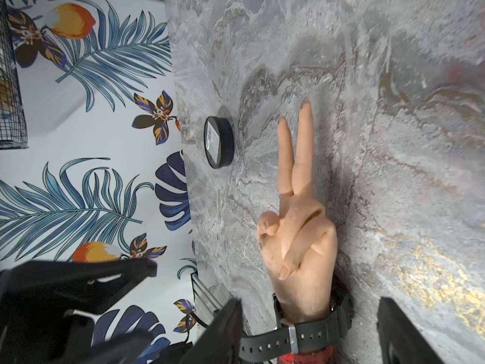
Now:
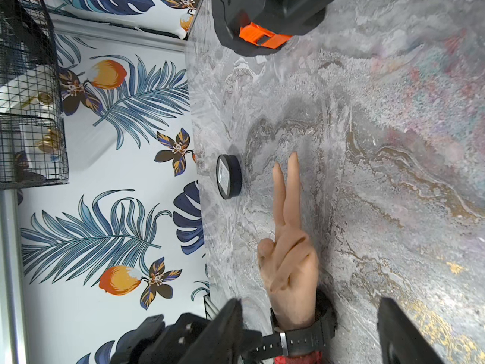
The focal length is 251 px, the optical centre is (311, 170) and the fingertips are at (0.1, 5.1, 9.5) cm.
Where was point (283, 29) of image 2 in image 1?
out of view
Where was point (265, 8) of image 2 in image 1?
out of view
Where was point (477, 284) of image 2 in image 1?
out of view
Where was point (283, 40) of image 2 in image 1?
out of view
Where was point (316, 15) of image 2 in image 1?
out of view
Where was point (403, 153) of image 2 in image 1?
[472, 94]
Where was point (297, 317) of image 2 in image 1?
[309, 306]
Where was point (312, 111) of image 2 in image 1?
[330, 52]
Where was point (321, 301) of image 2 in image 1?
[335, 287]
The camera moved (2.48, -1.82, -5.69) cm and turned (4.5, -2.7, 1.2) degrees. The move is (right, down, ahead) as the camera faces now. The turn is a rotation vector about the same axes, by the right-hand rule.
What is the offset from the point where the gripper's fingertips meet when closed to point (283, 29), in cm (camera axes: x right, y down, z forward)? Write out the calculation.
Same point in image 1: out of view, so can't triangulate
Estimated depth ≈ 23.8 cm
Right of the camera ≈ -2.6 cm
Down from the camera ≈ -12.5 cm
Offset = (right, down, depth) - fingertips = (-2.6, -12.5, 23.8) - (0.1, 5.1, 9.5) = (-2.7, -17.6, 14.3) cm
Between the fingers? no
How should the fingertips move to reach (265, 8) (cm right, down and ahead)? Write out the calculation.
Same point in image 1: out of view, so can't triangulate
Estimated depth ≈ 21.2 cm
Right of the camera ≈ -3.9 cm
Down from the camera ≈ -12.8 cm
Offset = (right, down, depth) - fingertips = (-3.9, -12.8, 21.2) - (0.1, 5.1, 9.5) = (-4.0, -17.9, 11.7) cm
Between the fingers? no
